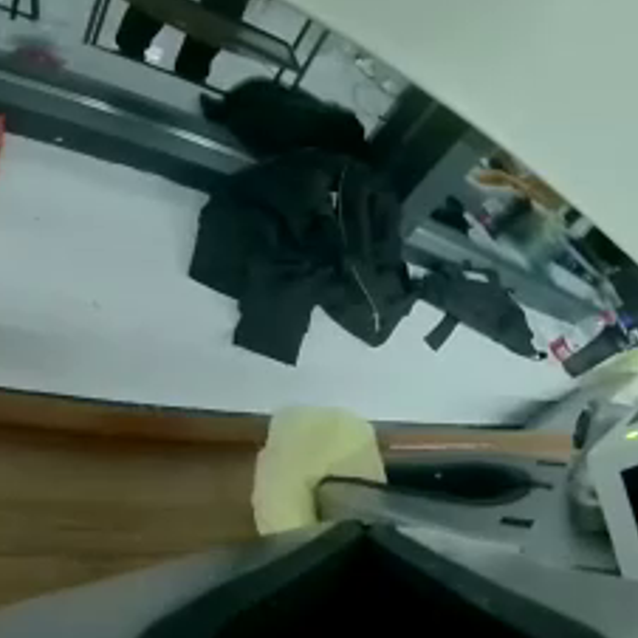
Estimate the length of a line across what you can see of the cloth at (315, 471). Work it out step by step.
Actual size ~ 5.9 cm
Opposite edges: (255, 471), (385, 471)
Apparent size = 385 - 255 = 130 px
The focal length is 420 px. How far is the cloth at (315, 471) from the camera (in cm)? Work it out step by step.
Depth = focal length * actual size / apparent size = 420 * 5.9 / 130 = 19.1 cm
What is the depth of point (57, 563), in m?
0.121
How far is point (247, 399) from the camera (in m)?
0.561
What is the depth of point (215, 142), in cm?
75.1
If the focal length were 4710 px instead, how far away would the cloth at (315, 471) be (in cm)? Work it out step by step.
Depth = focal length * actual size / apparent size = 4710 * 5.9 / 130 = 213.8 cm
